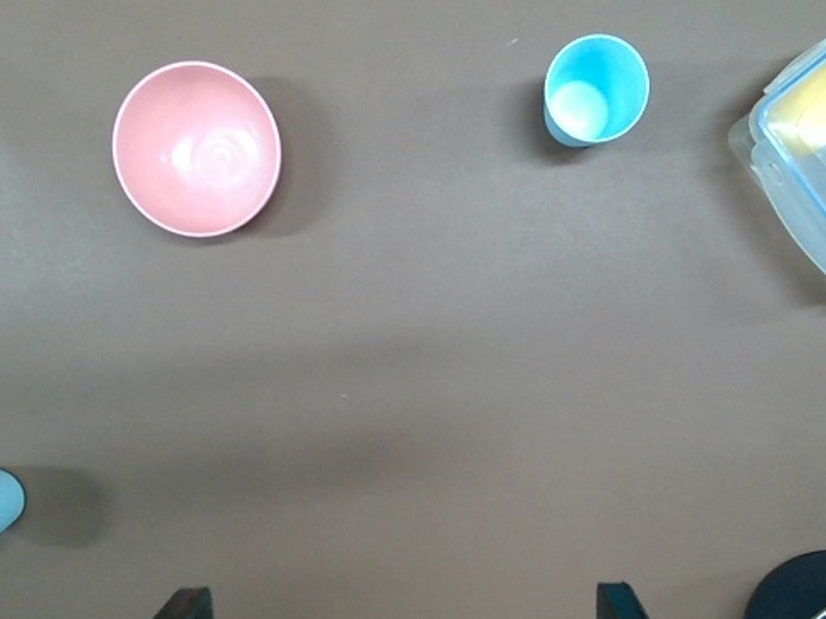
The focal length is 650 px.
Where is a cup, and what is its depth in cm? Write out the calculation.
Location: (599, 76)
Endpoints: (596, 34), (596, 143)
Span in the image = 143 - 34 = 109 px
Real span ≈ 8.8 cm
Depth = focal length × real span / span in the image = 650 × 8.8 / 109 = 52.5 cm
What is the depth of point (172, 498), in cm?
60.9
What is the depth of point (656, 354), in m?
0.582
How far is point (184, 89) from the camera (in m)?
0.523
